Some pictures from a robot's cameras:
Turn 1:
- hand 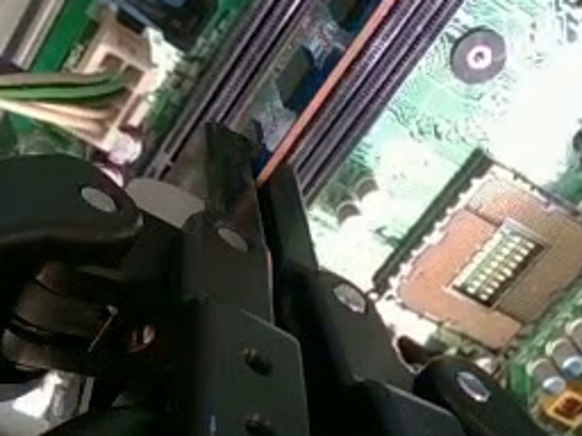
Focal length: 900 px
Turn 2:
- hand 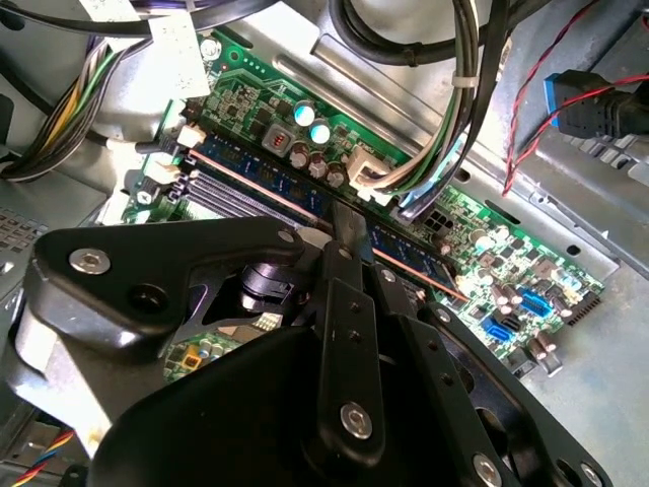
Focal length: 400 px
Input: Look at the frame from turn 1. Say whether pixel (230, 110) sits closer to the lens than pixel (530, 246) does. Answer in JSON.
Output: {"result": true}
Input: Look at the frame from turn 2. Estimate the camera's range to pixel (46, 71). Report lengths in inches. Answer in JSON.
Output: {"result_in": 6.5}
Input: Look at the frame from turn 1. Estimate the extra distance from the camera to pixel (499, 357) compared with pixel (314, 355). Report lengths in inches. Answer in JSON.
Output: {"result_in": 4.8}
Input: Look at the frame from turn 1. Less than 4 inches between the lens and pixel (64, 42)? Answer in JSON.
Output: {"result": false}
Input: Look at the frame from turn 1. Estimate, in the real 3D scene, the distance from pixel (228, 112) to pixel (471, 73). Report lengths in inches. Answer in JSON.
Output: {"result_in": 2.1}
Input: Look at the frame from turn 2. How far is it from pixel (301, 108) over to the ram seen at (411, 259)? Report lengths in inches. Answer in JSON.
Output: {"result_in": 3.2}
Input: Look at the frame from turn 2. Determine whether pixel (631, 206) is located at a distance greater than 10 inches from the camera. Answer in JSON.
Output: {"result": false}
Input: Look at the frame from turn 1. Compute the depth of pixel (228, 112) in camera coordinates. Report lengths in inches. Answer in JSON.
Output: {"result_in": 7.3}
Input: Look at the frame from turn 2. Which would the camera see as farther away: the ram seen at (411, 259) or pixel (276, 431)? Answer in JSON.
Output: {"result": "ram seen at (411, 259)"}
